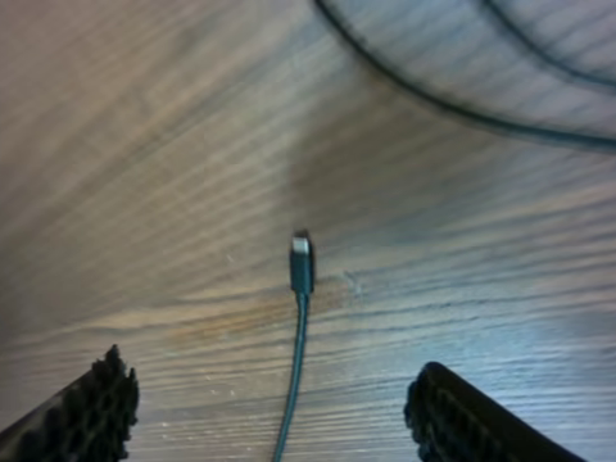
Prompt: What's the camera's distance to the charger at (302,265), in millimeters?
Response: 201

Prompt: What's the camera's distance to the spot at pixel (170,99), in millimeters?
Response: 195

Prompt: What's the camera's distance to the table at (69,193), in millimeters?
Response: 228

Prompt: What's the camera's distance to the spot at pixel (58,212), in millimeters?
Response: 234

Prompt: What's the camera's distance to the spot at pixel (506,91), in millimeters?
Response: 162

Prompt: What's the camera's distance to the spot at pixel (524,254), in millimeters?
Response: 181

